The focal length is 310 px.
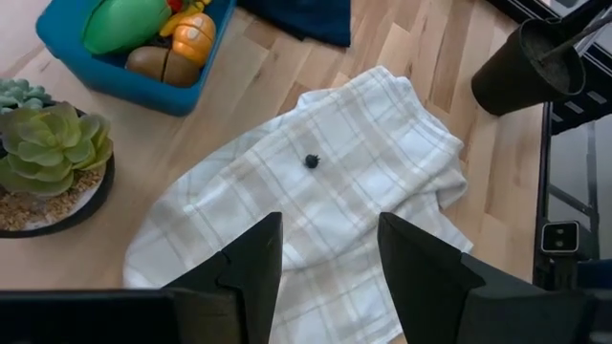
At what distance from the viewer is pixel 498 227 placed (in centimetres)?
42.5

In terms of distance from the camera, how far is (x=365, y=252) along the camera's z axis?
0.334 meters

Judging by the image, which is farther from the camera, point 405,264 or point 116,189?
point 116,189

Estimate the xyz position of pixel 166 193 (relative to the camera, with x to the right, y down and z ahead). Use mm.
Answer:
(-128, 17, 281)

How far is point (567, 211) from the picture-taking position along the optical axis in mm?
1884

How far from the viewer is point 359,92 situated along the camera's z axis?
0.378 meters

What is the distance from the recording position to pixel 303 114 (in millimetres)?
338

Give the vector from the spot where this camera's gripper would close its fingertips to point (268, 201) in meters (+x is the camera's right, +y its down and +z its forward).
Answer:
(-0.048, 0.006, 0.188)

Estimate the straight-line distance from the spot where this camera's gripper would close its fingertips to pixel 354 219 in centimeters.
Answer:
22.6

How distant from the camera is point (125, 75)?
0.248m

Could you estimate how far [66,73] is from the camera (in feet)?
0.961

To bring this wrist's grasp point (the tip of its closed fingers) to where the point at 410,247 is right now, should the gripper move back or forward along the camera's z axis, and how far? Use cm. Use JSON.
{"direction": "back", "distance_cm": 2.9}

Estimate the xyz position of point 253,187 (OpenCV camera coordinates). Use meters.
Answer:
(-0.051, 0.012, 0.295)

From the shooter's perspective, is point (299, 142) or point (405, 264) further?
point (299, 142)

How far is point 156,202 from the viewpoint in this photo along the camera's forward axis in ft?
0.904

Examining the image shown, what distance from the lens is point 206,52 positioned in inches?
12.67

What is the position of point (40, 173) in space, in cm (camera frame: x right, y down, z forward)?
(-17.2, -0.1, 19.7)

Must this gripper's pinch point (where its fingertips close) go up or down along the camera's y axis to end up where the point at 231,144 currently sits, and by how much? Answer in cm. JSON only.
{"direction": "up", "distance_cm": 5.0}

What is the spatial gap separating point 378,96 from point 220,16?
215 millimetres

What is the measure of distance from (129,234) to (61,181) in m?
0.083

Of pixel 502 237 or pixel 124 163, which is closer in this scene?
pixel 124 163

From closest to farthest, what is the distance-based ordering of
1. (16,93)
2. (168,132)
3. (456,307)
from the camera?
1. (456,307)
2. (16,93)
3. (168,132)

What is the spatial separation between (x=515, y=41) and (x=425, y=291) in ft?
1.535

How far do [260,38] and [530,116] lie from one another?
471 millimetres

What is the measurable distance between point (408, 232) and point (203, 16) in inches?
13.00

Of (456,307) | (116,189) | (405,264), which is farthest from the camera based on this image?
(116,189)

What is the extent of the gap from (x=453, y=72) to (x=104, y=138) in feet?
1.599
